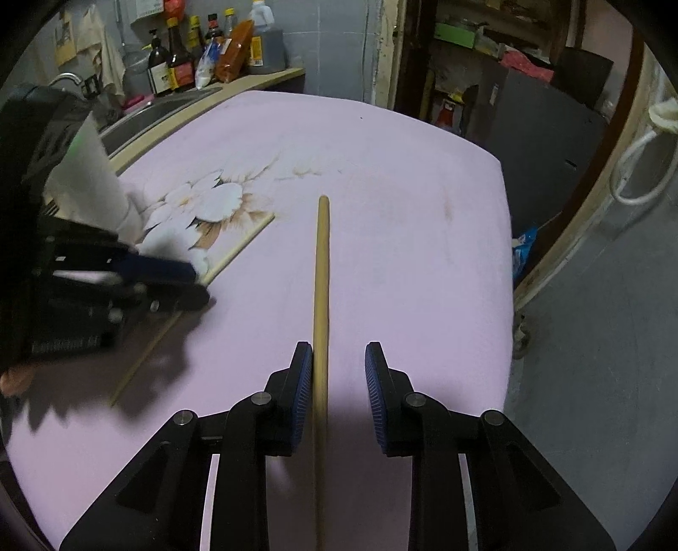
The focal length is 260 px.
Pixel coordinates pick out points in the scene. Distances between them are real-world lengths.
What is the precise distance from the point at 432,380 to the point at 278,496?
101 mm

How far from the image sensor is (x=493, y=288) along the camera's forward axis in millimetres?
160

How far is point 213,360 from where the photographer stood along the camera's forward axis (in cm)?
13.4

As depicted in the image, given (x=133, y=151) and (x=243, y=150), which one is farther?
(x=133, y=151)

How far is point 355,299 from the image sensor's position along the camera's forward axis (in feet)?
0.51

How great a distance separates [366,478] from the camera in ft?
0.33

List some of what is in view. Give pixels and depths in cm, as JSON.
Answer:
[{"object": "thicker chopstick", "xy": [322, 271], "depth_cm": 16.5}]

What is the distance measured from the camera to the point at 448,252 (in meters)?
0.18

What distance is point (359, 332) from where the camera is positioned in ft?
0.47

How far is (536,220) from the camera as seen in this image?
2.979 feet

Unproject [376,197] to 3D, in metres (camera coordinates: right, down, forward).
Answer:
(0.034, -0.072, 0.209)

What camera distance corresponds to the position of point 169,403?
4.58 inches

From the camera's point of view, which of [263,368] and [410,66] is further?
[410,66]

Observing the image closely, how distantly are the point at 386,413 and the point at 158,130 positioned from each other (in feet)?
1.75

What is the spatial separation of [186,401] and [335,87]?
77.7 centimetres

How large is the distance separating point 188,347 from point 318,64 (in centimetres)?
75.8

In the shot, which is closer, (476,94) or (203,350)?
(203,350)

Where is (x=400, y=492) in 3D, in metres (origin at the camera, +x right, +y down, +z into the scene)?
(0.031, 0.103, 0.095)
